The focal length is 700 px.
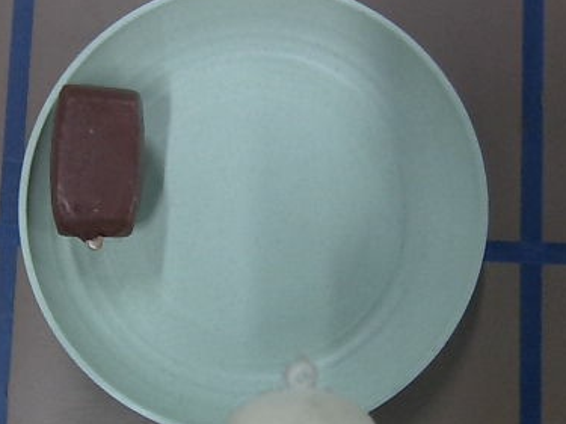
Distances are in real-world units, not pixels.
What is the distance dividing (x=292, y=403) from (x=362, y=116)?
186 mm

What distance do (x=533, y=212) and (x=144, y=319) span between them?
18.4 cm

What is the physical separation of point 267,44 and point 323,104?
0.04m

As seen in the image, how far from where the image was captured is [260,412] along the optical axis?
0.538 ft

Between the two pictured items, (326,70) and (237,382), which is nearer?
(237,382)

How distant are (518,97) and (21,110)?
0.23 metres

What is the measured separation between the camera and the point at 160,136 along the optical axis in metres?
0.32

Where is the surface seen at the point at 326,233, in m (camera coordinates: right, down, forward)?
(0.020, 0.010, 0.318)

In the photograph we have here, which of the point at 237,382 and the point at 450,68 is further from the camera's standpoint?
the point at 450,68

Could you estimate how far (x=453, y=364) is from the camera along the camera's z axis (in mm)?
316

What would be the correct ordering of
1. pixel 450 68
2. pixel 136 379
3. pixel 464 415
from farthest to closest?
pixel 450 68, pixel 464 415, pixel 136 379

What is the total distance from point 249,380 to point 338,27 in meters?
0.16

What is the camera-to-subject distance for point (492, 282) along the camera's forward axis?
322 millimetres

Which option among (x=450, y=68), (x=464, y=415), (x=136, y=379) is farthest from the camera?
(x=450, y=68)

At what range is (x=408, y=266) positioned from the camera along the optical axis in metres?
0.31

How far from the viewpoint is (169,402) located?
0.947ft

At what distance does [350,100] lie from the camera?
325mm

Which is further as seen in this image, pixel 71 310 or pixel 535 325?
pixel 535 325

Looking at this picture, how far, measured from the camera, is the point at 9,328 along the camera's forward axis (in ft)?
1.01

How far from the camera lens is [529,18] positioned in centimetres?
34.0

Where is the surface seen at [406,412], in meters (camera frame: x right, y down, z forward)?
(0.056, 0.090, 0.312)

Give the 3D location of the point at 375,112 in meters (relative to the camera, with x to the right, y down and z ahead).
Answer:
(0.042, -0.045, 0.324)

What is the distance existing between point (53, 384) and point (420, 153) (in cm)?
19.5
